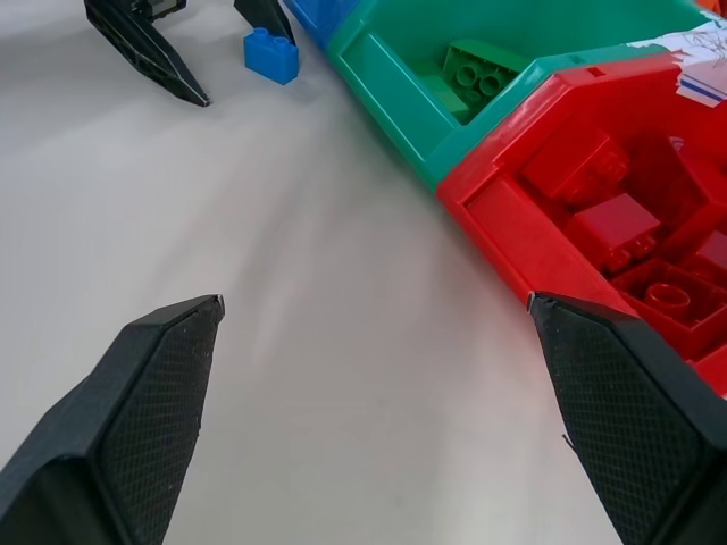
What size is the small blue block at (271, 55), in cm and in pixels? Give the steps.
Physical size ≈ 3.3 cm
Edges: (245, 43), (297, 67)
Size in pixels = √((297 − 245)² + (67 − 43)²) = 57 px
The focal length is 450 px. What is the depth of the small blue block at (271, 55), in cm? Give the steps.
Depth = focal length × physical size / size in pixels = 450 × 3.3 / 57 = 26.1 cm
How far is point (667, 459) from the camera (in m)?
0.060
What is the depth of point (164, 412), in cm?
7.0
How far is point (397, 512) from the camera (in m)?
0.149
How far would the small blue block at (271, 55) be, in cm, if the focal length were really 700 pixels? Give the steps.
Depth = focal length × physical size / size in pixels = 700 × 3.3 / 57 = 40.5 cm
